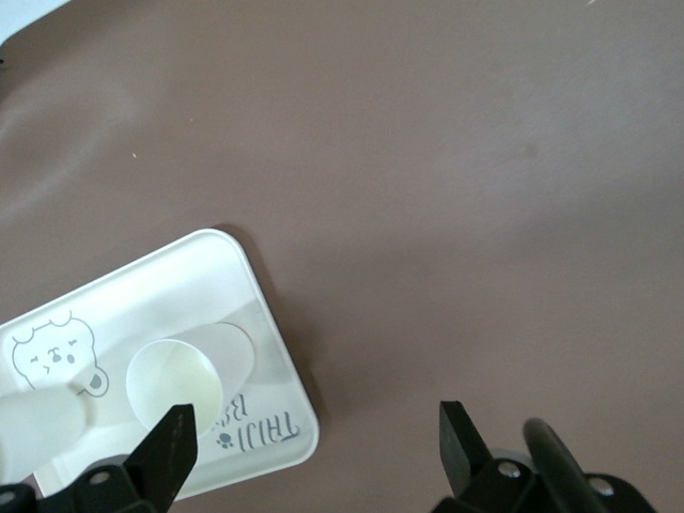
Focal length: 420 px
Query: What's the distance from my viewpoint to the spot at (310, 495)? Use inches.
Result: approx. 14.6 in
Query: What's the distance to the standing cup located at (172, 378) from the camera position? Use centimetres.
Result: approx. 33.2 cm
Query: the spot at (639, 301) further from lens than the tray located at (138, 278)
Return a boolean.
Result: false
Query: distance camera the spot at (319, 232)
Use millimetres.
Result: approx. 344 mm
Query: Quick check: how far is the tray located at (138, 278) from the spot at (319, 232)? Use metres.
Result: approx. 0.175 m
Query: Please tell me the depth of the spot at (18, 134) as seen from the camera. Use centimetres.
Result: approx. 38.8 cm
